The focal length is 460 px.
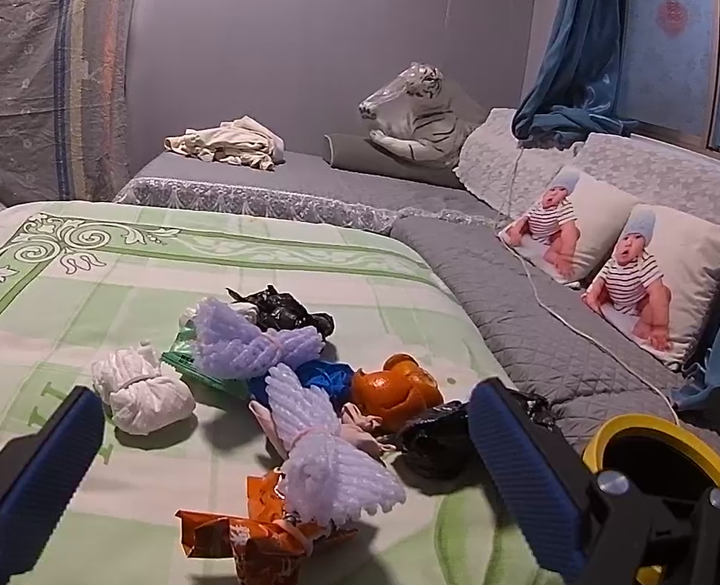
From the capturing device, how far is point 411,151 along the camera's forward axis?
2.229 metres

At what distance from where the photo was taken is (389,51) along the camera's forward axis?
2.252 metres

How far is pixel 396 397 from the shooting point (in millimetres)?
364

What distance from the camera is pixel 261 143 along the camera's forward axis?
1.875 meters

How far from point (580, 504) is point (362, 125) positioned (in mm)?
2505

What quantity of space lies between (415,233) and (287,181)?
588 millimetres

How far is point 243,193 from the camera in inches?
58.25

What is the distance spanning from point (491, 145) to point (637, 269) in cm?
128.1

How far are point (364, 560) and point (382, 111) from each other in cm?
221.7

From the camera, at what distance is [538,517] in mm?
80

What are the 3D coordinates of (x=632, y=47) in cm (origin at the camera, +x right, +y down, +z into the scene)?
(142.4, -115.3, 174.1)

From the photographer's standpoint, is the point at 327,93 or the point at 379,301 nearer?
the point at 379,301

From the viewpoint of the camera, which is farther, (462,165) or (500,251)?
(462,165)

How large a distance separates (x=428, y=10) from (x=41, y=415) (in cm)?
261.9

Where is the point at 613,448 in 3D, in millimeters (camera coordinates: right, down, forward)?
(299, 181, 449)

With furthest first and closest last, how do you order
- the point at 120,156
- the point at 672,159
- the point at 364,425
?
the point at 120,156 → the point at 672,159 → the point at 364,425

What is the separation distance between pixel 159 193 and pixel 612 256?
4.720 feet

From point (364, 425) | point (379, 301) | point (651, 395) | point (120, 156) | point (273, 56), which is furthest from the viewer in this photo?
point (273, 56)

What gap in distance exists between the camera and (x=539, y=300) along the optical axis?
43.51 inches

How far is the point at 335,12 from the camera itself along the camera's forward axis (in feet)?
6.885

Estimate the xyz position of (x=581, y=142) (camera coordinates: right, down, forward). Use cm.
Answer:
(94.0, -58.9, 166.4)

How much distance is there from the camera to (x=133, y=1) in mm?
1784

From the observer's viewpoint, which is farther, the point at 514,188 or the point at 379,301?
the point at 514,188
